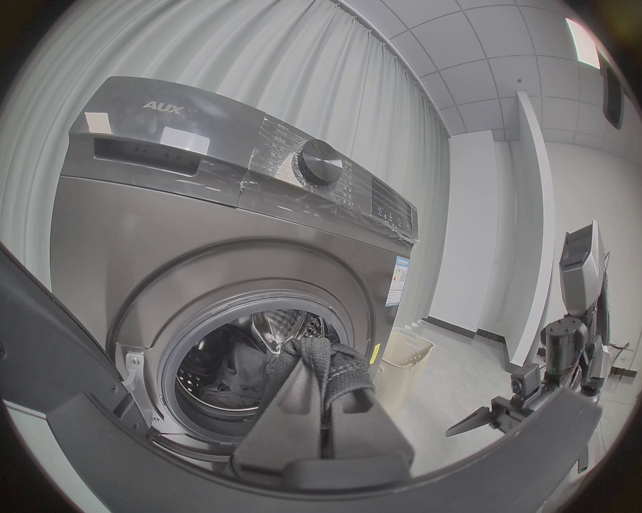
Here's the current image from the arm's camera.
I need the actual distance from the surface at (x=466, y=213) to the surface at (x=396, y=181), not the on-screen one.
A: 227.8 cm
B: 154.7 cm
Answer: B
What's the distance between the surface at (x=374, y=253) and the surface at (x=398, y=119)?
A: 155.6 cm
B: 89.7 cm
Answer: A
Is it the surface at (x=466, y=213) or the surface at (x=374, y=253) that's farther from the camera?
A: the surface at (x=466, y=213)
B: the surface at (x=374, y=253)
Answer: A
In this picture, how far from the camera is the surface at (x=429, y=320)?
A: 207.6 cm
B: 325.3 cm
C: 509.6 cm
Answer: A
